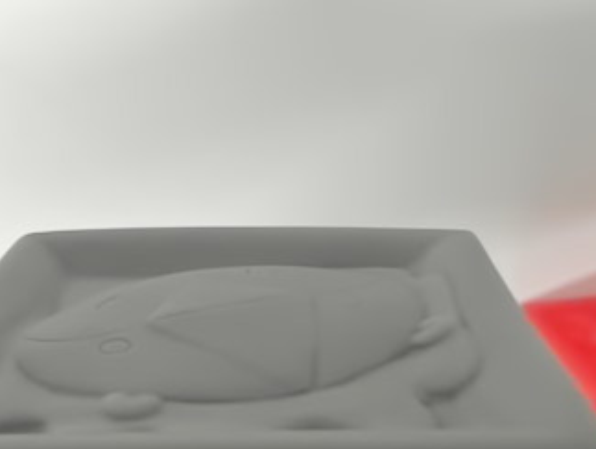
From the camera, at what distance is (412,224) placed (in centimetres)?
22.9

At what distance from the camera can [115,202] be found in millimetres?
225

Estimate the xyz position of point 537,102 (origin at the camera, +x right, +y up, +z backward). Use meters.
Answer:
(0.055, 0.028, -0.224)

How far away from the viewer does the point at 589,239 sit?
0.232m

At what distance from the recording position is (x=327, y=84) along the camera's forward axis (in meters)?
0.221

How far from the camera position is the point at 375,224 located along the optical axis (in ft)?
0.750

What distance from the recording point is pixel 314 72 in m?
0.220

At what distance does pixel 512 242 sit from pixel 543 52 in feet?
0.147

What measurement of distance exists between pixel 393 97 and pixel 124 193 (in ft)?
0.222

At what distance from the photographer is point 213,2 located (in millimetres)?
216

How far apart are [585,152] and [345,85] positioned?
59 mm

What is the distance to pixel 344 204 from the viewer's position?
227 millimetres

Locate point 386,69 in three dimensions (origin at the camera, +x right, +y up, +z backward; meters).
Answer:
(0.020, 0.036, -0.221)

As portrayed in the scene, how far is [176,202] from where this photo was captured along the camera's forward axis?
0.740ft

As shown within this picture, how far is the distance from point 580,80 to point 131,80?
0.103 meters

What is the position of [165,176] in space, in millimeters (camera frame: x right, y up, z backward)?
(-32, 12, -224)

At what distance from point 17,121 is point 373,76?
0.275ft
